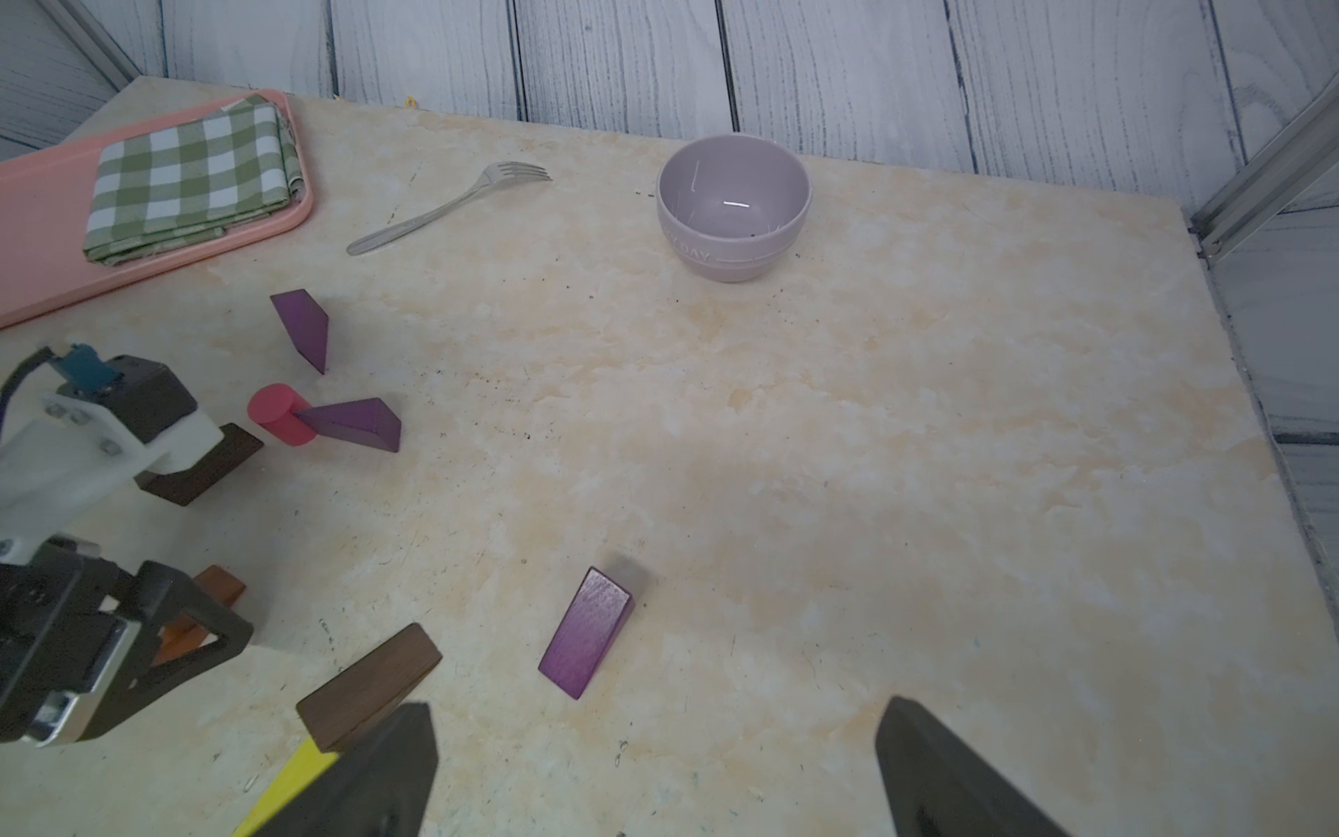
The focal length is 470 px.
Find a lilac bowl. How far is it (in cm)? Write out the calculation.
Position in the image: (732, 184)
Edges: (661, 170), (796, 237)
Size in pixels = √((796 - 661)² + (237 - 170)²) = 151 px
Actual size ≈ 11.3 cm
Depth = focal length × actual size / size in pixels = 470 × 11.3 / 151 = 35.2 cm
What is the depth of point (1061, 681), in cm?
25.7
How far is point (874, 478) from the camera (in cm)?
30.9
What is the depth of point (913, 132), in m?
0.43
